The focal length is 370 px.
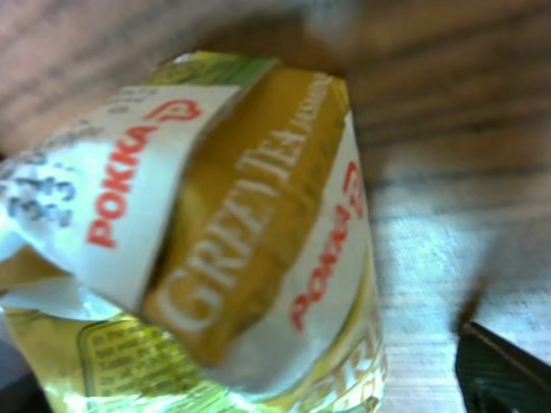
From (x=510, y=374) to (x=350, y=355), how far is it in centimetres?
3.2

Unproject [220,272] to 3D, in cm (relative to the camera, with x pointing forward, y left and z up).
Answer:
(4.3, 0.6, -0.8)

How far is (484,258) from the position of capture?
0.08 meters

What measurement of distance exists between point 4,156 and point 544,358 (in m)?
0.15

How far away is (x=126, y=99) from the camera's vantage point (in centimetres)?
6.0

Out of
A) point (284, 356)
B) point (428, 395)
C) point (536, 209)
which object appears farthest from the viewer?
point (428, 395)

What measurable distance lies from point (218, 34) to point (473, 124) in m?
0.05

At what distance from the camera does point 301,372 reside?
0.167ft

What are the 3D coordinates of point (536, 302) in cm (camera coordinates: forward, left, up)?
(8.4, -6.2, -2.3)

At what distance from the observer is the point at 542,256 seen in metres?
0.08

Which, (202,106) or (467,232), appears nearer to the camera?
(202,106)

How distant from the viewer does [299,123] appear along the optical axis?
0.183 feet

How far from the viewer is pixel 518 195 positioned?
7.0 cm

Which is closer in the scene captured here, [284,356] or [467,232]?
[284,356]

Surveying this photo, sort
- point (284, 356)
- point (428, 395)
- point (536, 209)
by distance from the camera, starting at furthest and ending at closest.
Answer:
point (428, 395) > point (536, 209) > point (284, 356)

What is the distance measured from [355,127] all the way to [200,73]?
30 millimetres

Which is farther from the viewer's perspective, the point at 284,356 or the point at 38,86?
the point at 38,86

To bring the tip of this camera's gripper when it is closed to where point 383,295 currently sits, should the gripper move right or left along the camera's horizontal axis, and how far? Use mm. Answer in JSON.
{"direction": "right", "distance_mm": 23}

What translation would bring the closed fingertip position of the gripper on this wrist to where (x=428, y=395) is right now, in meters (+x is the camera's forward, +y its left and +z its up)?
(0.021, -0.044, -0.026)

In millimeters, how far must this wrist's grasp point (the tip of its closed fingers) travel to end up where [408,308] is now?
31

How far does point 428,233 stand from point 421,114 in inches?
1.10

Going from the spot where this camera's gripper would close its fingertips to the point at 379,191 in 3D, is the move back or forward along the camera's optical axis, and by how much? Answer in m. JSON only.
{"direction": "back", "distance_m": 0.017}

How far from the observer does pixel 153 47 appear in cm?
7.2

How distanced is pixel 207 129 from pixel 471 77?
4.5 cm

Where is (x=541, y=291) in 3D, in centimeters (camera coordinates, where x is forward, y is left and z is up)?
(8.2, -6.1, -2.0)

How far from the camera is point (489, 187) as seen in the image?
0.07 m

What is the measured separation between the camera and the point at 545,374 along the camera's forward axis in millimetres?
63
